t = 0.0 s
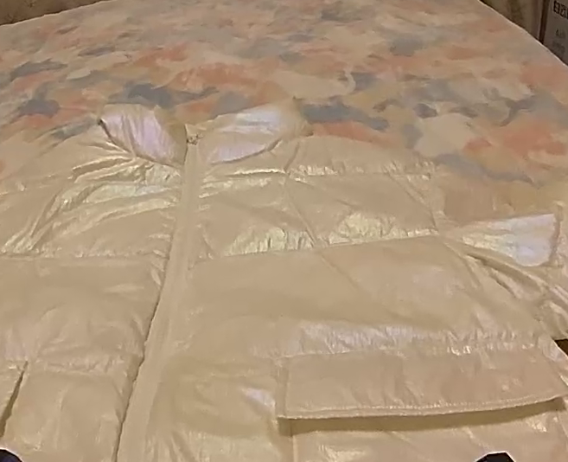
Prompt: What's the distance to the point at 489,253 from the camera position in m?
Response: ~0.404 metres

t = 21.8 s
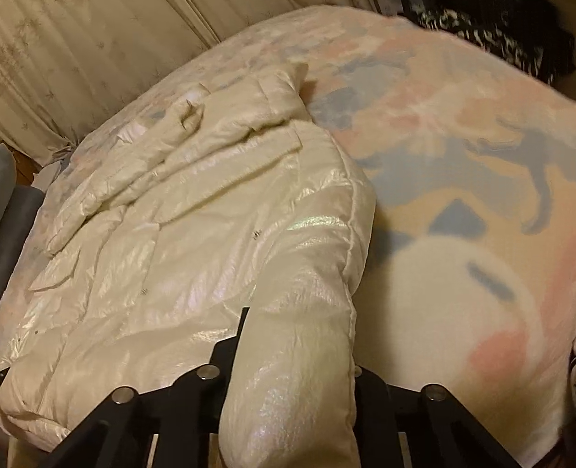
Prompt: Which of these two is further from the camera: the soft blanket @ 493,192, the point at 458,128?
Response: The point at 458,128

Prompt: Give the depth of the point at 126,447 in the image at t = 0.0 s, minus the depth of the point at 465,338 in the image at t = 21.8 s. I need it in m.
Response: 0.141 metres

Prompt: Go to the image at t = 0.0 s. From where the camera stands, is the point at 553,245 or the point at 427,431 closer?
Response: The point at 427,431

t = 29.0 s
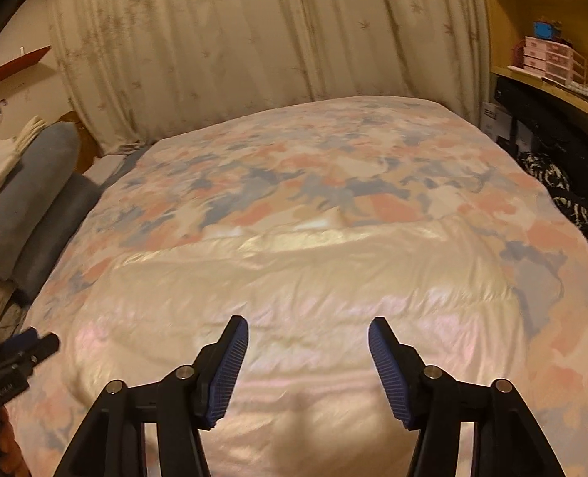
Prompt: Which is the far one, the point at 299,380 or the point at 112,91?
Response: The point at 112,91

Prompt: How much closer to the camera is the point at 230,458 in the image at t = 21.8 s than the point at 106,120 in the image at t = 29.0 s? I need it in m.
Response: 1.370 metres

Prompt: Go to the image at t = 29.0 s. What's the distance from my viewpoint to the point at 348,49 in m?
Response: ~1.156 metres

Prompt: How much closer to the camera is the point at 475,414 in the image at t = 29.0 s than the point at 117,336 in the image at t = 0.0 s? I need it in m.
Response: 0.310 metres

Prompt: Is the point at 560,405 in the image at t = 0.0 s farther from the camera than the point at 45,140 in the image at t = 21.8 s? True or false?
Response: False

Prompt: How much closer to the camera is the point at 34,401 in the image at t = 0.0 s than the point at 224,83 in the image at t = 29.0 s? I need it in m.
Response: 1.012 metres

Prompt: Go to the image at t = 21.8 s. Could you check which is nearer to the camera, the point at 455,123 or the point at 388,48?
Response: The point at 455,123

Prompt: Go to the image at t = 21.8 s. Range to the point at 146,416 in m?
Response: ~0.059 metres

